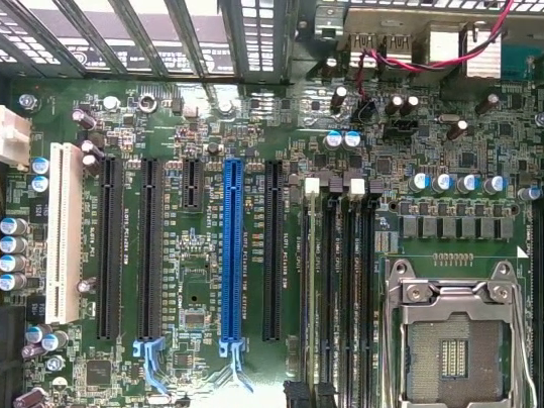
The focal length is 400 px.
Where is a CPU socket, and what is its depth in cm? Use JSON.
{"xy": [455, 354], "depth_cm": 20.9}
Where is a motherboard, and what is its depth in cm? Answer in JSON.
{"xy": [202, 404], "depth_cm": 20.4}
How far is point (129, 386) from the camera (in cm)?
20.2
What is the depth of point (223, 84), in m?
0.209
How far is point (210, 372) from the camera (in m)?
0.205
